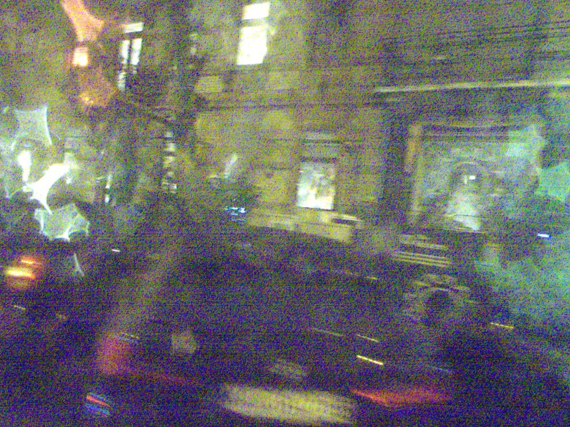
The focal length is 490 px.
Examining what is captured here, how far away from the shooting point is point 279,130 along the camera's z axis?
11484mm

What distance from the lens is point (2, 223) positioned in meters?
3.84

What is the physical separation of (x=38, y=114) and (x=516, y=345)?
60.7 ft

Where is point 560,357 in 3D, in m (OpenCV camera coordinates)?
(1.53, 0.78, 2.82)

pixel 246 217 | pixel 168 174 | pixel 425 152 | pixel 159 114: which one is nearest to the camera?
pixel 246 217

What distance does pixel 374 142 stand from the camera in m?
11.9

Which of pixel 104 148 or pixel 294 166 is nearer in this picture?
pixel 294 166

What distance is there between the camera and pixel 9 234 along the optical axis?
13.0 feet

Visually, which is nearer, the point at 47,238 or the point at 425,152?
the point at 47,238

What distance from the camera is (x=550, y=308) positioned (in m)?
3.33

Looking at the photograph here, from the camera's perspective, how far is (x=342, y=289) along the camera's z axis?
2.25 meters

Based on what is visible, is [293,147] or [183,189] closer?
[183,189]

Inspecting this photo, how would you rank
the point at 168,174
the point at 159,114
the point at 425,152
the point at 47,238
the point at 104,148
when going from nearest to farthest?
1. the point at 47,238
2. the point at 168,174
3. the point at 159,114
4. the point at 425,152
5. the point at 104,148

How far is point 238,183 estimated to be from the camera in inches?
412

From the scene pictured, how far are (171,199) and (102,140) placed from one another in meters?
8.05

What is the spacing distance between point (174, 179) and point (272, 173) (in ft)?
13.2

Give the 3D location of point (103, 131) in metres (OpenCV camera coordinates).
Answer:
(-6.09, -2.63, 15.97)

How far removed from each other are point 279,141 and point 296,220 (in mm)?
5096

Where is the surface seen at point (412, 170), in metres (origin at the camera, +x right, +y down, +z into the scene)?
(2.78, -0.91, 11.06)

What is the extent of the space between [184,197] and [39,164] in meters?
10.8

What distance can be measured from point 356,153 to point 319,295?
9.86 meters

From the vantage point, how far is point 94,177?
16.0 metres

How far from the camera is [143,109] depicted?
10351 mm
